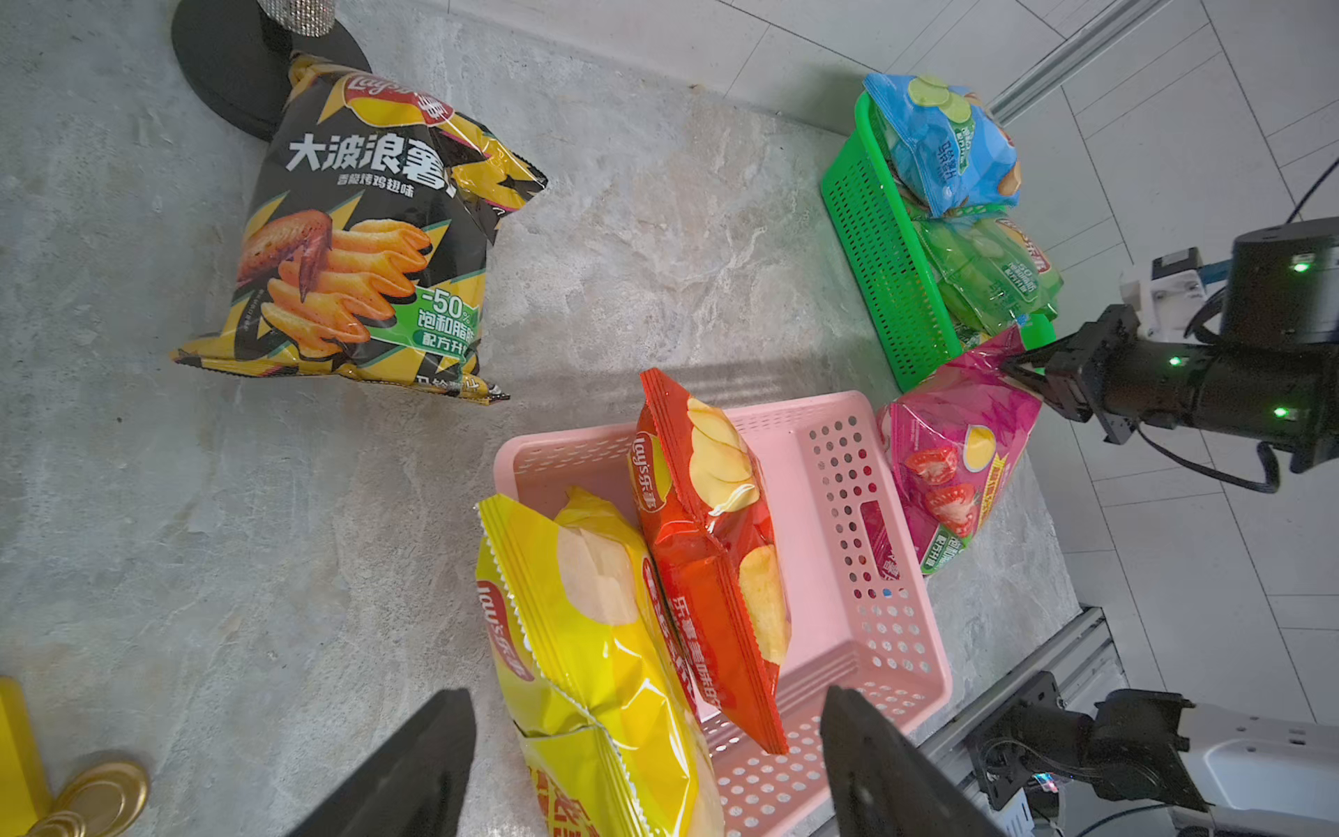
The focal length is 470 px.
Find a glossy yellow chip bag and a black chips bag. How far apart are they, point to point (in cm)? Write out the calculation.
Glossy yellow chip bag: at (593, 672), depth ≈ 15.9 cm
Black chips bag: at (388, 184), depth ≈ 25.9 cm
Offset across the image ≈ 24.2 cm
Depth offset = 25.9 − 15.9 = 10.0 cm
Total distance = √(offset across the image² + depth offset²) = √(24.2² + 10.0²) = 26.2 cm
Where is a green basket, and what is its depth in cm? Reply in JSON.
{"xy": [862, 199], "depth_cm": 55.7}
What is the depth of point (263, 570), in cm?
26.5
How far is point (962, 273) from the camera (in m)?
0.511
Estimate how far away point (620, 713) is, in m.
0.161
